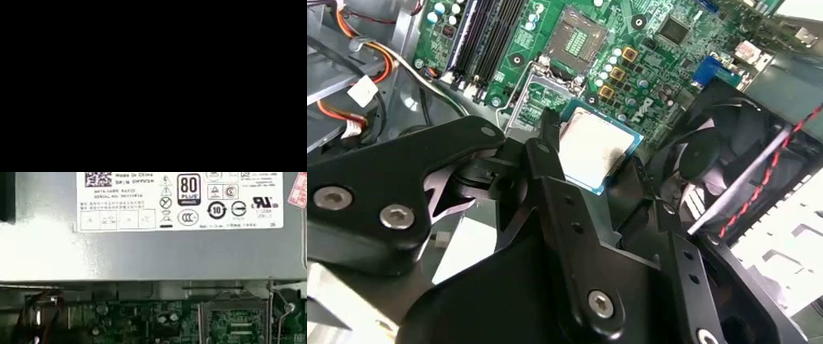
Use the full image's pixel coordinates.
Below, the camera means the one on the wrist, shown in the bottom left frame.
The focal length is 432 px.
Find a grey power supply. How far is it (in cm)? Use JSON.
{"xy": [165, 174], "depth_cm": 16.2}
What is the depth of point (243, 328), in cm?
30.3
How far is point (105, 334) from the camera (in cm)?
30.4
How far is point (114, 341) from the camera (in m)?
0.304
